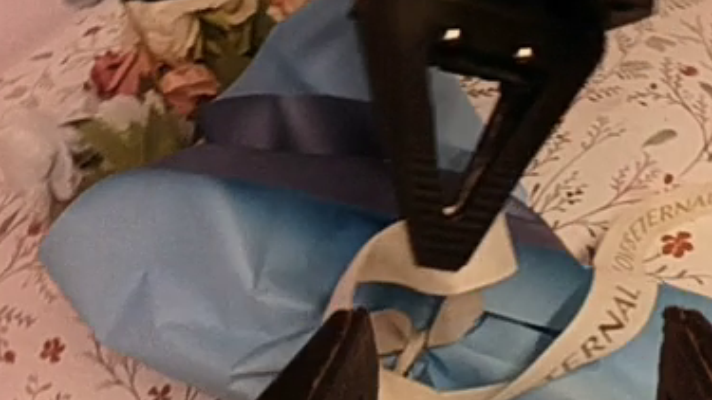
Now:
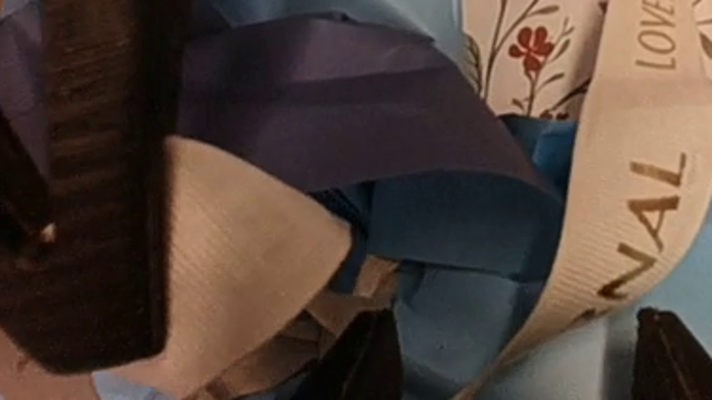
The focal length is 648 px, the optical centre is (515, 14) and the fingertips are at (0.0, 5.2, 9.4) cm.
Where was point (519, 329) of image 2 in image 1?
[538, 357]
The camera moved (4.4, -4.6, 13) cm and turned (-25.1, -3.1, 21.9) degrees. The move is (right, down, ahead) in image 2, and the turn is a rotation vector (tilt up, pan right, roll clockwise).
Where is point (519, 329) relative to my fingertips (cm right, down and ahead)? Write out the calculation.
Same point in image 1: (538, 357)
Lens distortion: too large to triangulate
Estimated depth ≈ 9.9 cm
Right of the camera ≈ 0.1 cm
Down from the camera ≈ 5.3 cm
From the fingertips = (right, down, depth) - fingertips = (0.1, 5.3, 9.9) - (0.0, 5.2, 9.4) = (0.1, 0.1, 0.5) cm
Would the fingertips close on that exact spot? yes
